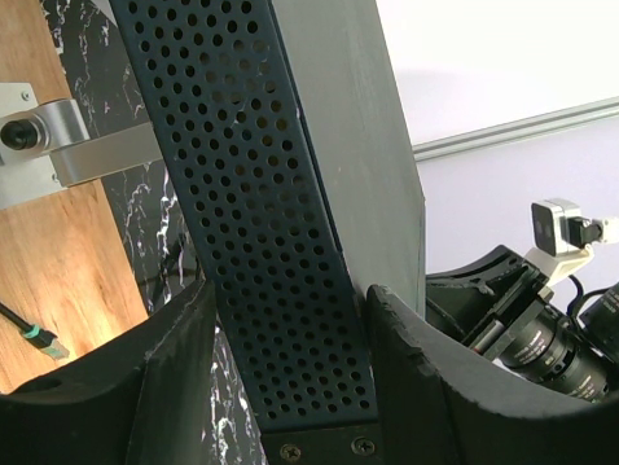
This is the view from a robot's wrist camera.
<question>what depth is the metal bracket located at x=26, y=149 at
Measure in cm. Leave out the unit.</question>
<answer>39.3</answer>
<question>left or right to line up w/ the metal bracket located at x=26, y=149?</question>
<answer>left</answer>
